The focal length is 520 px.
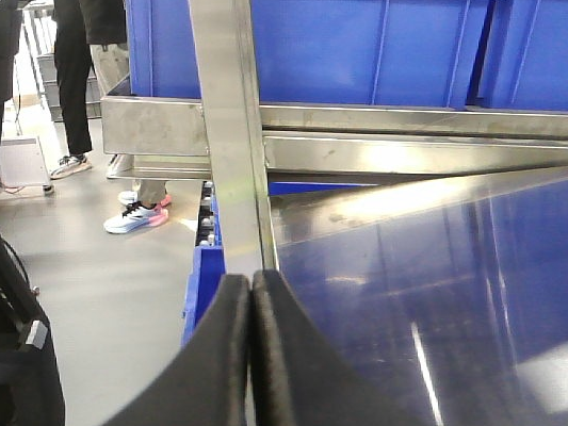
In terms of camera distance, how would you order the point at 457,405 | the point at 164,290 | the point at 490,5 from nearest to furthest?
1. the point at 457,405
2. the point at 490,5
3. the point at 164,290

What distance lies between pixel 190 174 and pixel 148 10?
21.1 cm

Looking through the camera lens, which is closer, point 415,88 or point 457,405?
point 457,405

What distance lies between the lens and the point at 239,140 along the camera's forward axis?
59.7 cm

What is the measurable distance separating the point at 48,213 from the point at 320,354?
9.160 ft

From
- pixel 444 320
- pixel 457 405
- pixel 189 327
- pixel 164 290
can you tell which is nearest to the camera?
pixel 457 405

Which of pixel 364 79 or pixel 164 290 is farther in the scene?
pixel 164 290

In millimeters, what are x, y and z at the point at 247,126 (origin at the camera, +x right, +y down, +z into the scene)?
(-41, -99, 591)

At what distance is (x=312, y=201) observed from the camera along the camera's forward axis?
62.2cm

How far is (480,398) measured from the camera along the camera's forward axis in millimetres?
314

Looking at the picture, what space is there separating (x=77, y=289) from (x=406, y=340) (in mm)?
1871

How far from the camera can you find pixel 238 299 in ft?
0.338

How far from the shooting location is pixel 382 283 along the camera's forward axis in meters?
0.432

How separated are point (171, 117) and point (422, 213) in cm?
31.4

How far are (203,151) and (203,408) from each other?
597 millimetres

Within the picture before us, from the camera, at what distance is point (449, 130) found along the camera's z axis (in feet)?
2.207

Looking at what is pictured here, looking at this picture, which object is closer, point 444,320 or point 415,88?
point 444,320

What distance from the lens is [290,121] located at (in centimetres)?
65.4

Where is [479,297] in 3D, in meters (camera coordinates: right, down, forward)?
(0.143, 0.062, 0.406)

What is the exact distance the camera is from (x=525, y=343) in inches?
14.02

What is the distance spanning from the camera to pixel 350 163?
25.37 inches

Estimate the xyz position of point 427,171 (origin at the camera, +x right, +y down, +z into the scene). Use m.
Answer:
(0.174, -0.050, 0.652)

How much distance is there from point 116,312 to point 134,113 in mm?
1371
